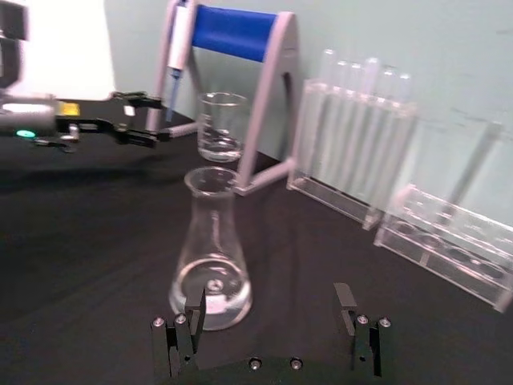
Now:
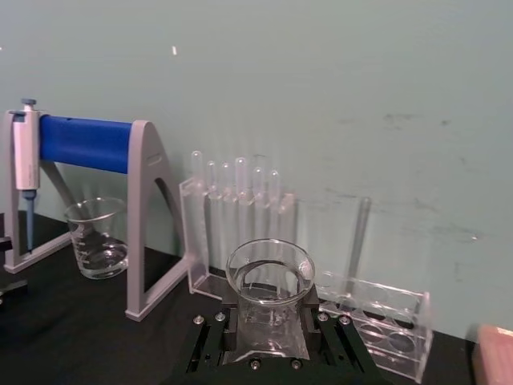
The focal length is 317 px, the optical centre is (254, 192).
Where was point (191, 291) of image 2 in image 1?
[289, 187]
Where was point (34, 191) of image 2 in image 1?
[180, 72]
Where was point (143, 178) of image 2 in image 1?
[276, 67]
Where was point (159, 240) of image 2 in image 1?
[267, 143]
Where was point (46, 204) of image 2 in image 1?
[177, 100]
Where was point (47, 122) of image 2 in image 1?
[203, 11]
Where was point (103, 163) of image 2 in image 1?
[243, 51]
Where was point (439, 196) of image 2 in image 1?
out of view
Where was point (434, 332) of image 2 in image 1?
out of view
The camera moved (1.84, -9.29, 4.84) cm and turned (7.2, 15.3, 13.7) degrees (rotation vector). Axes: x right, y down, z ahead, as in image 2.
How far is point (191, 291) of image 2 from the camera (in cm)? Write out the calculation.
Same point in image 1: (289, 187)
Lens distortion: small
With the camera's turn undone = (289, 187) rotated by (-7.2, -15.3, -13.7) degrees = (207, 229)
Shift in y = 229 − 291 = -62 px
Pixels from centre = 229 − 192 = 37 px
Depth = (focal length × move down − pixels from centre × move ahead) ÷ shift = (317 × (-9.29) − 37 × 4.84) ÷ (-62) = (-2944.93 − 179.08) ÷ (-62) = -3124.01 ÷ (-62) = 50.4 cm
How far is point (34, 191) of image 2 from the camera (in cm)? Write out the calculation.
Same point in image 1: (180, 72)
Lens distortion: small
With the camera's turn undone = (180, 72) rotated by (-7.2, -15.3, -13.7) degrees = (63, 137)
Shift in y = 137 − 191 = -54 px
Pixels from centre = 137 − 192 = -55 px
Depth = (focal length × move down − pixels from centre × move ahead) ÷ shift = (317 × (-9.29) − (-55) × 4.84) ÷ (-54) = (-2944.93 − (-266.2)) ÷ (-54) = -2678.73 ÷ (-54) = 49.6 cm
